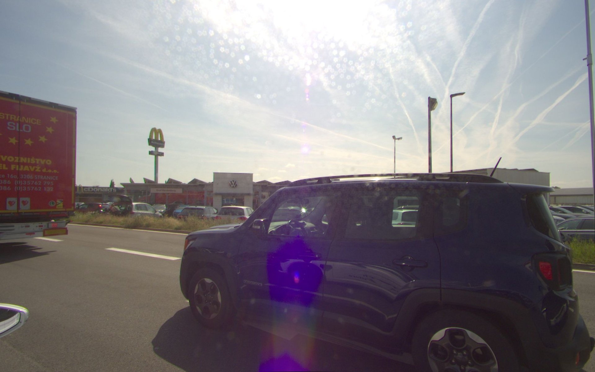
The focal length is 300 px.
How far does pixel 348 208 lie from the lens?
107 inches

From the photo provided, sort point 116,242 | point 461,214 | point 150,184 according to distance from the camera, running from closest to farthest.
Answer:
point 461,214
point 116,242
point 150,184

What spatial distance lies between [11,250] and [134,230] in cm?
498

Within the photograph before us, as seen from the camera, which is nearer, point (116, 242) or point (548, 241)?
point (548, 241)

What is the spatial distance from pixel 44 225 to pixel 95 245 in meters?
1.40

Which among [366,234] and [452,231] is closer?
[452,231]

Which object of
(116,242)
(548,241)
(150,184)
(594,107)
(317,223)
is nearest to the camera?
(548,241)

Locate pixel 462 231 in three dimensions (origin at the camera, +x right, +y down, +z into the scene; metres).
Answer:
(1.19, 0.28, 2.20)

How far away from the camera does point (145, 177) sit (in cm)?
3639

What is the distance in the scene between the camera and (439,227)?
230 cm

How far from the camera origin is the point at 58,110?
8448 millimetres

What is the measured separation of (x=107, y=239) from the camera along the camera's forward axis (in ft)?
34.8

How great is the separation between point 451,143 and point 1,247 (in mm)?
20623

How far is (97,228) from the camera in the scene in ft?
46.4

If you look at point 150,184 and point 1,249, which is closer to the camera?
point 1,249

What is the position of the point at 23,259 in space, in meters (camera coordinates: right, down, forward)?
(-6.58, 1.57, 7.28)

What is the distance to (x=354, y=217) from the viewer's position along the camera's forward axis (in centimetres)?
273

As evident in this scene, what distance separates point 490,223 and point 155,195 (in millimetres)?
39136

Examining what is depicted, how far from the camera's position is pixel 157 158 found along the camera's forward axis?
52.4 metres

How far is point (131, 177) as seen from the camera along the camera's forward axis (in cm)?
3861

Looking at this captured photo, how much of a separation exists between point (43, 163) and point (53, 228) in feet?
5.73

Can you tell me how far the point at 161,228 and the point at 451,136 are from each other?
54.8 feet

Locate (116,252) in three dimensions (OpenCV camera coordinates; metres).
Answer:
(-4.82, 1.56, 8.10)
